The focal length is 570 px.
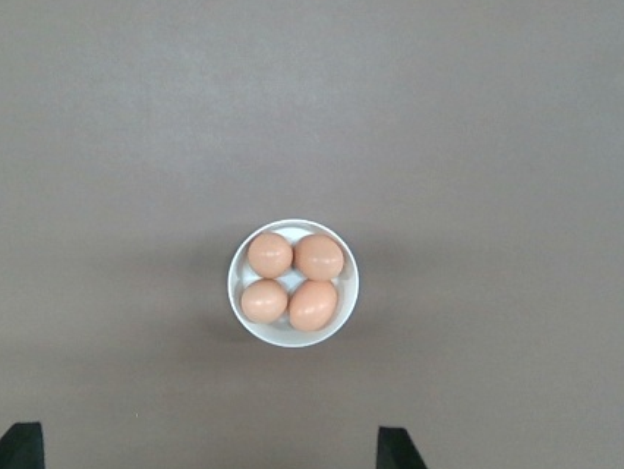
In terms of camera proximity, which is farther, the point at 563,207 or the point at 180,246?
the point at 563,207

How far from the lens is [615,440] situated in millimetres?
630

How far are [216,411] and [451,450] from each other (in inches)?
9.88

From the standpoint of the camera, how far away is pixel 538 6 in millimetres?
559

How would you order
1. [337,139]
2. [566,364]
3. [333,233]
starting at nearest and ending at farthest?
1. [333,233]
2. [337,139]
3. [566,364]

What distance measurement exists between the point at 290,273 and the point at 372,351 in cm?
12.3

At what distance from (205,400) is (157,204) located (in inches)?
8.15

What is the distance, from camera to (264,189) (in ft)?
1.812

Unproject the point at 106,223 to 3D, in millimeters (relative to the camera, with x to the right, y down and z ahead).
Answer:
(-202, -11, 538)

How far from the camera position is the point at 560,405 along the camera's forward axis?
618 millimetres

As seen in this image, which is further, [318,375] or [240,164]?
[318,375]

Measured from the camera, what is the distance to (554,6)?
561mm

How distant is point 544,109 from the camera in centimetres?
57.4

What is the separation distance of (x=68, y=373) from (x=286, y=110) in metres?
0.342

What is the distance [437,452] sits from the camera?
61.0cm

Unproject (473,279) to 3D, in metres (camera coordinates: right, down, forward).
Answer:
(0.161, 0.045, 0.589)

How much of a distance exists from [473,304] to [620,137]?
216mm

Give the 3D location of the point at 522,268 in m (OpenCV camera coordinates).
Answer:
(0.209, 0.035, 0.593)

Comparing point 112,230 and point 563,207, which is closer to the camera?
point 112,230

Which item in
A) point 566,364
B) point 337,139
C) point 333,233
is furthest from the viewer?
point 566,364

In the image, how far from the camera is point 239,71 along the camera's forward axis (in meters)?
0.535

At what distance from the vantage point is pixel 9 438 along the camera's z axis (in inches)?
5.11

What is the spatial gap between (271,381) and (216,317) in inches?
3.48
